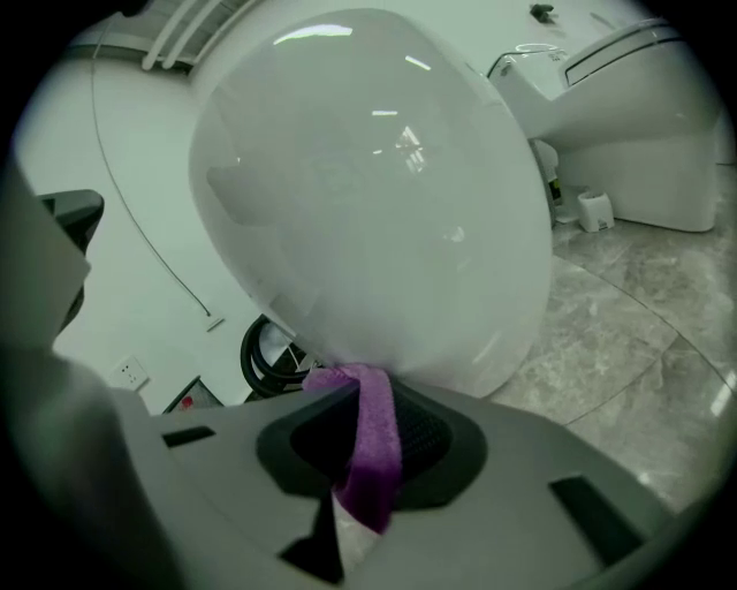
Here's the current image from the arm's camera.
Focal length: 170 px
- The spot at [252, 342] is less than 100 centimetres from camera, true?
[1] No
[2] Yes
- [2]
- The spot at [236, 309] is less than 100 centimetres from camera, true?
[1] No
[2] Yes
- [2]
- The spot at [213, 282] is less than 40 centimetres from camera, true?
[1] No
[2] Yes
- [1]
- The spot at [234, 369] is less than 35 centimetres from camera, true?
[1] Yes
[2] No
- [2]
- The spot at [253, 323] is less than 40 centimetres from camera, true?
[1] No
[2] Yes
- [1]
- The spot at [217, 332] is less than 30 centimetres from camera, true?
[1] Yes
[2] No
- [2]
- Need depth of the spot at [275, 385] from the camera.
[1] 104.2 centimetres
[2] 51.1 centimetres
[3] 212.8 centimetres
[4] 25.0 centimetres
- [2]
